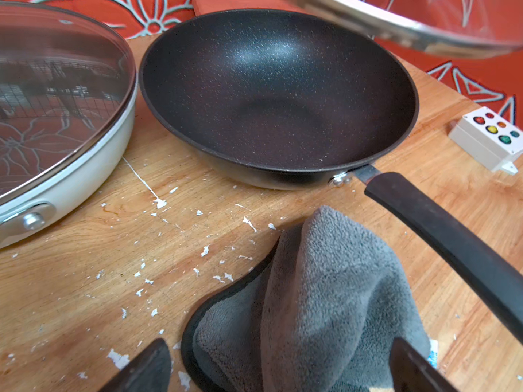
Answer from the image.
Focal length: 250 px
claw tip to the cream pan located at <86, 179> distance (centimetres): 20.6
